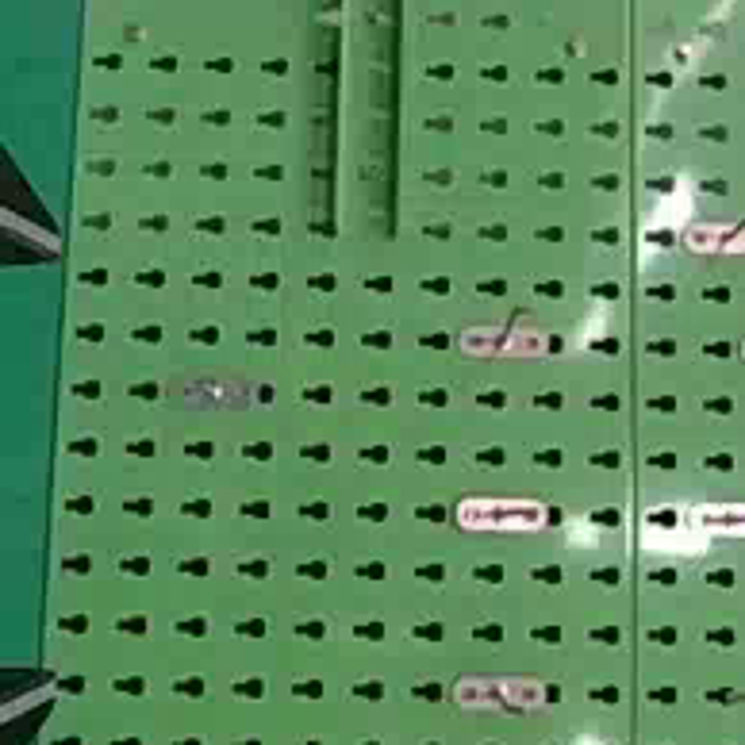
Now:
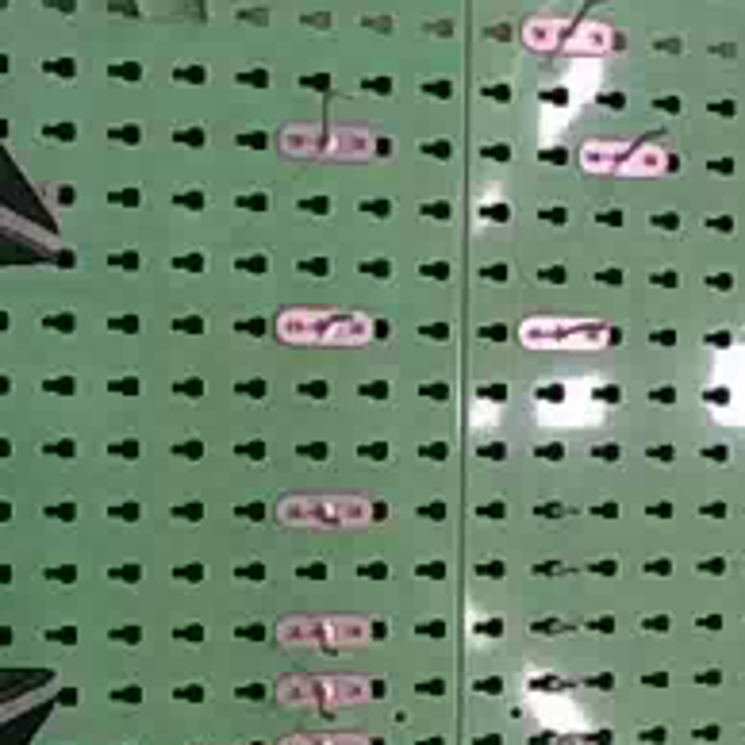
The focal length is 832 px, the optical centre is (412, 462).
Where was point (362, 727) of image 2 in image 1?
out of view
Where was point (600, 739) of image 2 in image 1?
out of view
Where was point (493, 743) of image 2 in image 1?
out of view
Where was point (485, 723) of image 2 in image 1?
out of view
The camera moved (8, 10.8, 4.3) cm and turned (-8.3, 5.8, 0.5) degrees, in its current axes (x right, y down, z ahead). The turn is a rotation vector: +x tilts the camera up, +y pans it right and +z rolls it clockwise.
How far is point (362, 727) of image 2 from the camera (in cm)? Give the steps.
Match in image 1: out of view, so can't triangulate
Estimated depth ≈ 75.6 cm
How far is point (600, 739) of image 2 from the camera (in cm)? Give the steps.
Match in image 1: out of view, so can't triangulate
Estimated depth ≈ 79.8 cm
